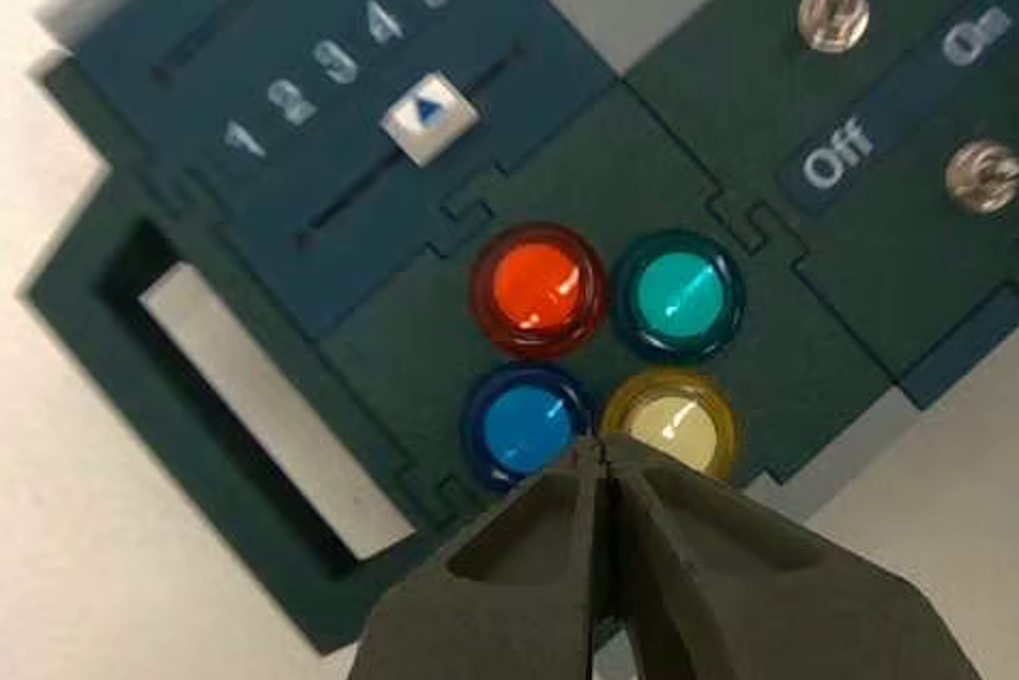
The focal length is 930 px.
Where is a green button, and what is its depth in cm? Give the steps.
Location: (678, 284)
Endpoints: (636, 294), (726, 294)
Size in the image = 726 - 636 = 90 px
Actual size ~ 2.1 cm
Distance from the camera = focal length * actual size / size in the image = 930 * 2.1 / 90 = 21.7 cm
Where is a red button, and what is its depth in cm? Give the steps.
Location: (539, 275)
Endpoints: (538, 224), (538, 357)
Size in the image = 357 - 224 = 133 px
Actual size ~ 3.2 cm
Distance from the camera = focal length * actual size / size in the image = 930 * 3.2 / 133 = 22.4 cm
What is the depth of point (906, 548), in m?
0.295
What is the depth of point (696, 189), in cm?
22.7
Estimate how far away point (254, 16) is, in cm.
23.2
